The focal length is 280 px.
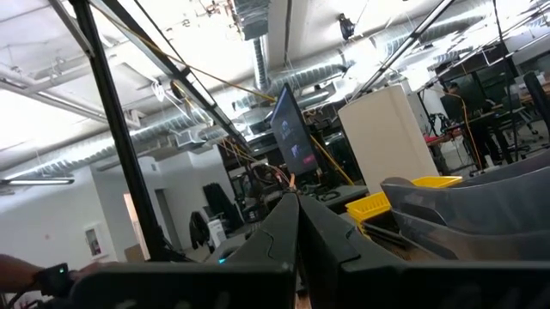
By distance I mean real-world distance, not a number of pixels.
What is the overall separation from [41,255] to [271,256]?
569.4 centimetres

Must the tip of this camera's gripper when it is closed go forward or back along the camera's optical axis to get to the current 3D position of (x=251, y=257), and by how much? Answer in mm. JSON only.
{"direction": "back", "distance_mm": 49}

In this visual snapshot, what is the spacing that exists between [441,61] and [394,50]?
1025 millimetres

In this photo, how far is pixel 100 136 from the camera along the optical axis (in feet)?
13.399

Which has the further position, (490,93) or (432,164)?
(490,93)

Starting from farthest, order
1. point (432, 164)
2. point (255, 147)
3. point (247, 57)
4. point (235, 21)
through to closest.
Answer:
point (255, 147), point (247, 57), point (235, 21), point (432, 164)

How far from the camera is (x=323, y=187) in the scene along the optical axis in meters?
1.547

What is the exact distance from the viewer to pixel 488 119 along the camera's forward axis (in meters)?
3.480

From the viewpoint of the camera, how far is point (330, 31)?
12.163ft

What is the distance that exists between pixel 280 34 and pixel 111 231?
3949 mm

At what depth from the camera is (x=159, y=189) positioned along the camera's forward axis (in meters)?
4.773

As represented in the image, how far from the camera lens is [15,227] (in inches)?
167.74

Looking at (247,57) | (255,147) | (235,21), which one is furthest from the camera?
(255,147)

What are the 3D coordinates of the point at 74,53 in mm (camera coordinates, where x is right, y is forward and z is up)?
(-1853, 2576, 961)

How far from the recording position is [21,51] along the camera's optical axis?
2368 mm

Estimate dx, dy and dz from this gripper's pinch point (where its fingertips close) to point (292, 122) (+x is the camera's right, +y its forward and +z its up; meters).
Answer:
(0.077, 1.113, 0.167)

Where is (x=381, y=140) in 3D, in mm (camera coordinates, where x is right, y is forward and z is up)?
(241, 618, 35)

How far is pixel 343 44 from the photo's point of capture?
407.4 cm

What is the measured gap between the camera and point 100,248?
4.377m

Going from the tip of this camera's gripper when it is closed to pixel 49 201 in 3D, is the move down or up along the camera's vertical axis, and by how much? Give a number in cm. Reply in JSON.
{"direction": "down", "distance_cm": 70.1}

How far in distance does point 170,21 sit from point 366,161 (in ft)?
8.407

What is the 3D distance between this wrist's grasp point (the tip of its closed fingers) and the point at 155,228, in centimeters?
70.9

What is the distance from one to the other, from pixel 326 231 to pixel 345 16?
398.7 centimetres

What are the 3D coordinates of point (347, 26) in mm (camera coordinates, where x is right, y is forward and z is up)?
(961, 3544, 1667)

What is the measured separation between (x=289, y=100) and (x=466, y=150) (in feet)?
11.172

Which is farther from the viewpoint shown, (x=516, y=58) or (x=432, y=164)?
(x=516, y=58)
